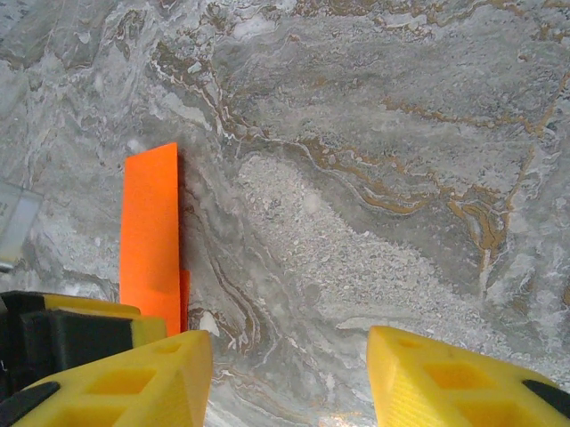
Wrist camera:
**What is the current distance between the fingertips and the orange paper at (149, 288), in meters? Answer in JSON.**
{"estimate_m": 0.239}

